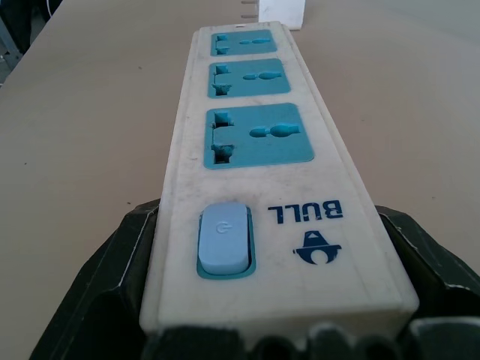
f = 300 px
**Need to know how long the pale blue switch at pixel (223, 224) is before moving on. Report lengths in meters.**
0.017 meters

